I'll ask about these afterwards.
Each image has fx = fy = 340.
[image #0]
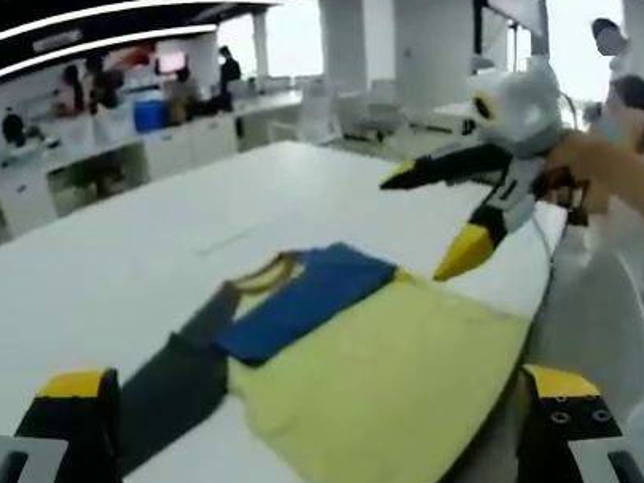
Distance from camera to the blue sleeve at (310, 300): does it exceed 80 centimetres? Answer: No
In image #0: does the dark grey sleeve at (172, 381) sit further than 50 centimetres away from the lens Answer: No
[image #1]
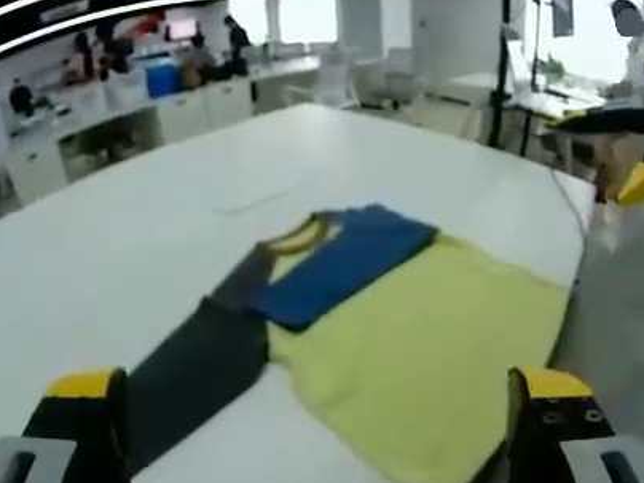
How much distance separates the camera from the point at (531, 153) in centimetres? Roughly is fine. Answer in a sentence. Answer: The camera is 213 centimetres from the point at (531, 153).
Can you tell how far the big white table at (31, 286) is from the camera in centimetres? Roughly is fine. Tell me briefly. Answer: Close to 46 centimetres.
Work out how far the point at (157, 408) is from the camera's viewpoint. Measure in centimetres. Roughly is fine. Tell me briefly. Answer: About 30 centimetres.
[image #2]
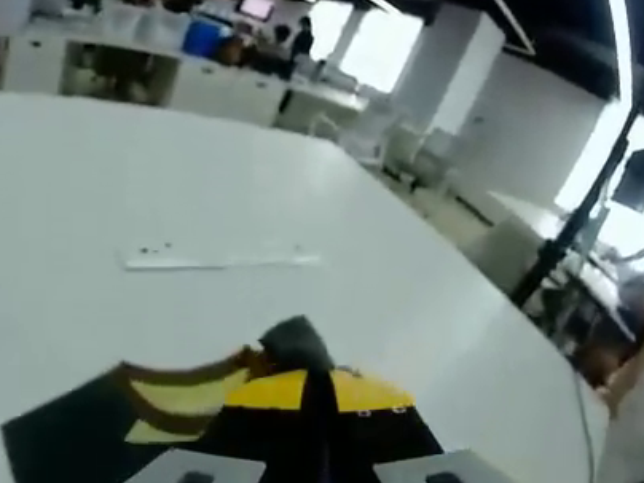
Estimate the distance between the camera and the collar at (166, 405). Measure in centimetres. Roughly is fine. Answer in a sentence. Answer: It's about 23 centimetres away.
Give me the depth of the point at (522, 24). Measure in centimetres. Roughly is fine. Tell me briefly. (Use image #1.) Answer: 333 centimetres.
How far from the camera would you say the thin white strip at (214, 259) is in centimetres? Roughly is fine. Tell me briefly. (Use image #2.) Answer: 41 centimetres from the camera.
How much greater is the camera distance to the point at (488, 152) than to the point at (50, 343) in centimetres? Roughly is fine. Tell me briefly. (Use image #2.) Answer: About 417 centimetres.
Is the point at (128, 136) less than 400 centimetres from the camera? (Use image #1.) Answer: Yes
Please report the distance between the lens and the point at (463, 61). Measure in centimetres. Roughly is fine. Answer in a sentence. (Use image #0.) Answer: It's roughly 411 centimetres from the lens.
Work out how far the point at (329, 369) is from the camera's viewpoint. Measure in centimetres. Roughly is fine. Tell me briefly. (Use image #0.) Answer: 40 centimetres.
